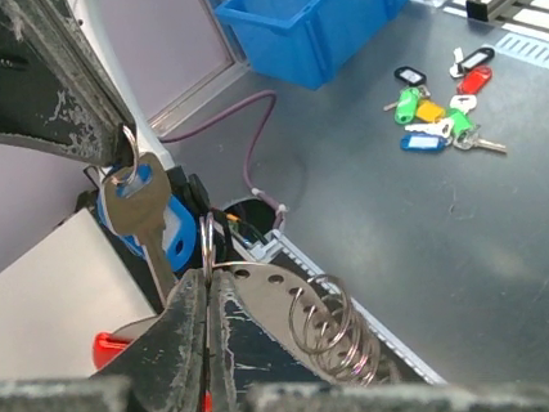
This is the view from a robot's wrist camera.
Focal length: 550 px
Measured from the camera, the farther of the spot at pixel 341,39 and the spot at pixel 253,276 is the spot at pixel 341,39.
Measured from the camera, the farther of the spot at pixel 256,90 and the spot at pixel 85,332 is the spot at pixel 256,90.
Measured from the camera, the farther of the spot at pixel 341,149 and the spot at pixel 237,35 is the spot at pixel 237,35.
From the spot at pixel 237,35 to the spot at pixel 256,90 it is 82 mm.
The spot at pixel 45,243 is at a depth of 757 mm.
